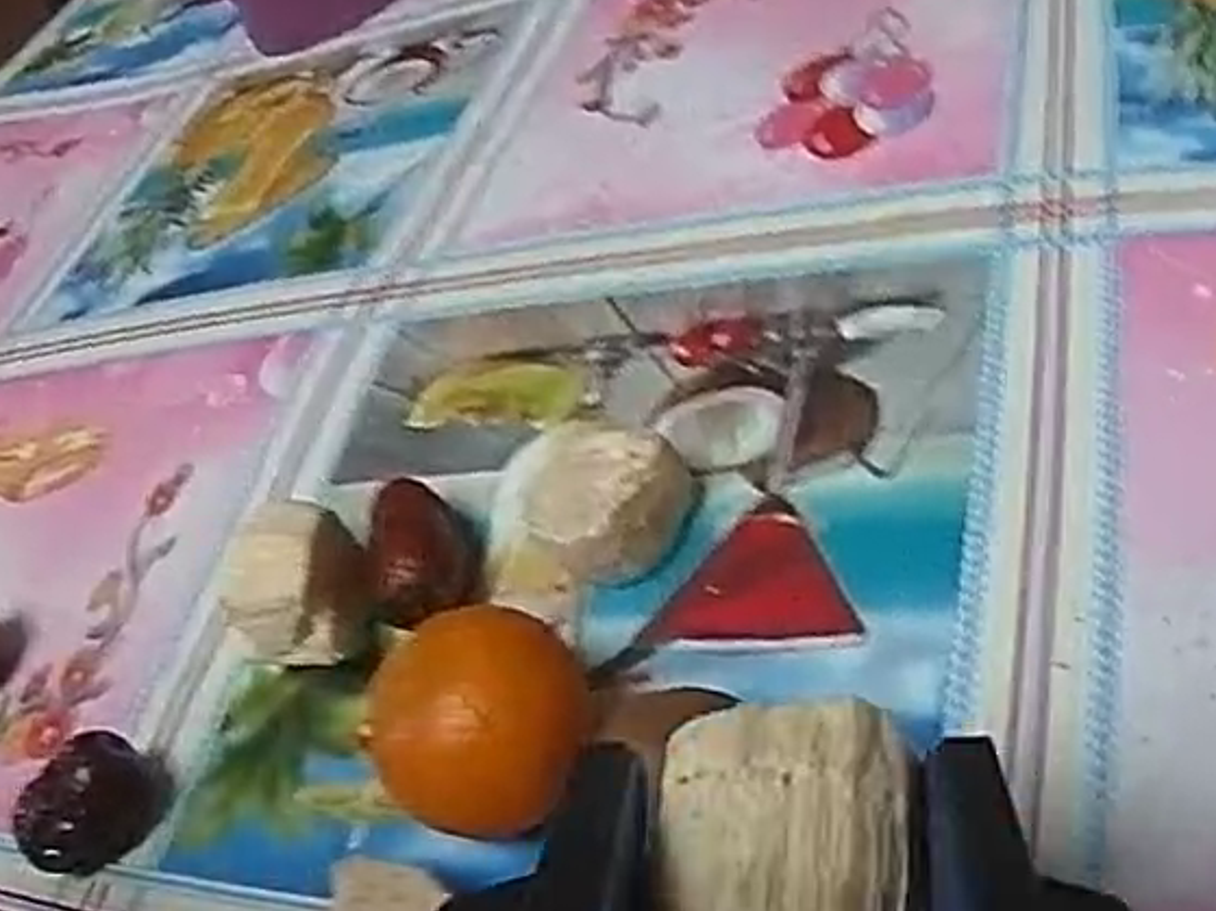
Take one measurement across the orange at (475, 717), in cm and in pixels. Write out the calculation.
Real size ≈ 3.1 cm
Edge pixels: (424, 821), (528, 613)
Size in the image = sqrt((528 - 424)^2 + (821 - 613)^2) = 233 px
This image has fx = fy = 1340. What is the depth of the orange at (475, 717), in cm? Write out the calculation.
Depth = focal length * real size / size in the image = 1340 * 3.1 / 233 = 17.8 cm
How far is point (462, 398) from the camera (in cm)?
25.1
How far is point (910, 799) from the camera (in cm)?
11.3
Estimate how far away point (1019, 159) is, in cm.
25.4
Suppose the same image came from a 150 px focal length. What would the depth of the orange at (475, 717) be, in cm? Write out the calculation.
Depth = focal length * real size / size in the image = 150 * 3.1 / 233 = 2.0 cm
